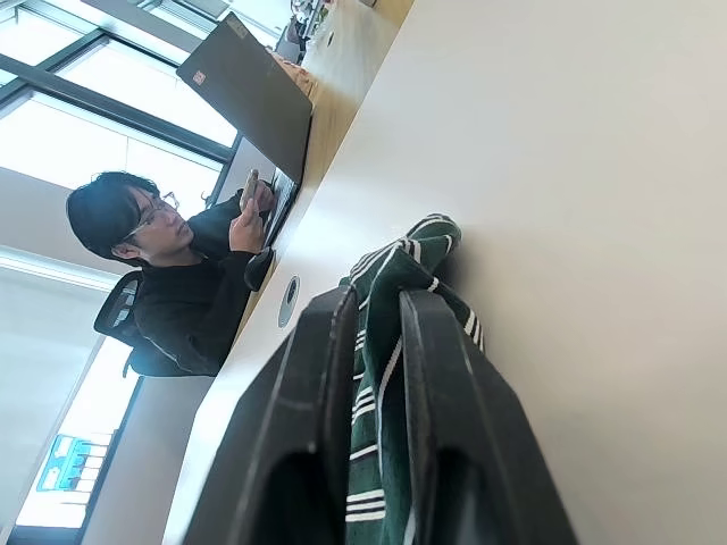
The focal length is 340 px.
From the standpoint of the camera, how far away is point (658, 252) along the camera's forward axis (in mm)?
82

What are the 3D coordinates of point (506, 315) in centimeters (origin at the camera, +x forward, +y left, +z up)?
(11.1, -4.4, -0.9)

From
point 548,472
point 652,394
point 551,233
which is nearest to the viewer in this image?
point 548,472

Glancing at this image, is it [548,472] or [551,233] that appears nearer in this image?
[548,472]

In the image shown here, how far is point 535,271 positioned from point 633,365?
37 mm

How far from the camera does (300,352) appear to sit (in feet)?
0.22

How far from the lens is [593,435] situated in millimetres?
82

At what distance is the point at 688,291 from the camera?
75 mm

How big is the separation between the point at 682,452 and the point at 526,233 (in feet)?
0.23

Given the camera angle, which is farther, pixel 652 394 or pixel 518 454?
pixel 652 394

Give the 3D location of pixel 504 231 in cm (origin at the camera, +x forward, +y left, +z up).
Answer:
(12.3, -4.9, 2.0)

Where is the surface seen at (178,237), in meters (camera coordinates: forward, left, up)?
(0.909, 0.499, 0.133)

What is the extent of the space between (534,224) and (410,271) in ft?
0.15

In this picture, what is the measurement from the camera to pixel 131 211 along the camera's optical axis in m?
0.86

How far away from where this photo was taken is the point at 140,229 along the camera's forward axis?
2.869 ft

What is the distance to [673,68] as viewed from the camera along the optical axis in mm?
92

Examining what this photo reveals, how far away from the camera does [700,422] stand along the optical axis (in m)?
0.07

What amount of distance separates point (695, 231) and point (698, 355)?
0.092 feet

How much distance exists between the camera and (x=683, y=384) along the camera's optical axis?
0.07m

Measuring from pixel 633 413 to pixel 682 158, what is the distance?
2.47 inches

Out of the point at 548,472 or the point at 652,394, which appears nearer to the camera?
the point at 548,472

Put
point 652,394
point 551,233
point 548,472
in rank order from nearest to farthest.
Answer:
point 548,472, point 652,394, point 551,233
